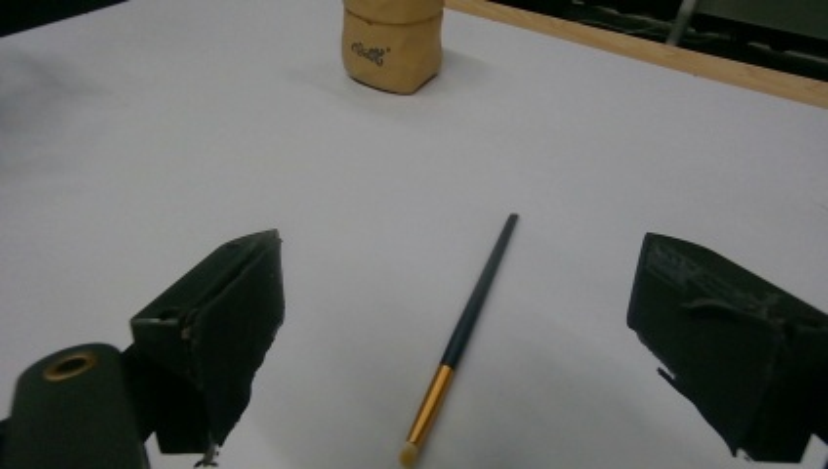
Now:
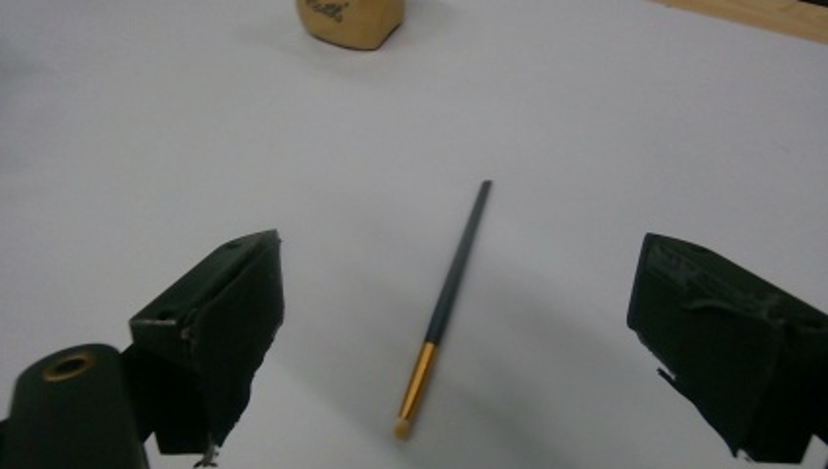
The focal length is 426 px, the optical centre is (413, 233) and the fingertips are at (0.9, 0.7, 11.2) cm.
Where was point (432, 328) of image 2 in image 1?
[449, 351]
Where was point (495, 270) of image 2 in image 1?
[515, 296]
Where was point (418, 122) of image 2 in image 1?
[448, 157]
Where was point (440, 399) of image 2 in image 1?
[452, 425]
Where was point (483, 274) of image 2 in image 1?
[505, 301]
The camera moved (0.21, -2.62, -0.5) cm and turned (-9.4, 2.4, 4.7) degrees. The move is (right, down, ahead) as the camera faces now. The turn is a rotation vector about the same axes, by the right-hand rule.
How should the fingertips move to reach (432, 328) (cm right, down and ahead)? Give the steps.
Same point in image 1: (449, 351)
Lens distortion: small
With the camera's turn undone = (449, 351) rotated by (9.4, -2.4, -4.7) degrees = (437, 276)
Parallax in y = 276 - 328 = -52 px
Pixels from centre = 276 - 233 = 43 px
Depth = (focal length * move down - pixels from centre * move ahead) / parallax = (426 * (-2.62) - 43 * (-0.5)) / (-52) = (-1116.12 - (-21.5)) / (-52) = -1094.62 / (-52) = 21.1 cm
Right of the camera = (x - centre x) * depth / focal length = (432 - 413) * 21.1 / 426 = 0.9 cm
Down from the camera = (y - centre y) * depth / focal length = (328 - 233) * 21.1 / 426 = 4.7 cm
Offset = (right, down, depth) - fingertips = (0.9, 4.7, 21.1) - (0.9, 0.7, 11.2) = (0.0, 4.0, 9.9) cm
Between the fingers? no
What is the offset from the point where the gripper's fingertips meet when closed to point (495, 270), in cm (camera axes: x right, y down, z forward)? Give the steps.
Same point in image 1: (515, 296)
Lens distortion: small
With the camera's turn undone = (515, 296) rotated by (9.4, -2.4, -4.7) degrees = (497, 218)
Parallax in y = 218 - 270 = -52 px
Pixels from centre = 218 - 233 = -15 px
Depth = (focal length * move down - pixels from centre * move ahead) / parallax = (426 * (-2.62) - (-15) * (-0.5)) / (-52) = (-1116.12 - 7.5) / (-52) = -1123.62 / (-52) = 21.6 cm
Right of the camera = (x - centre x) * depth / focal length = (495 - 413) * 21.6 / 426 = 4.2 cm
Down from the camera = (y - centre y) * depth / focal length = (270 - 233) * 21.6 / 426 = 1.9 cm
Offset = (right, down, depth) - fingertips = (4.2, 1.9, 21.6) - (0.9, 0.7, 11.2) = (3.3, 1.2, 10.4) cm
Between the fingers? no
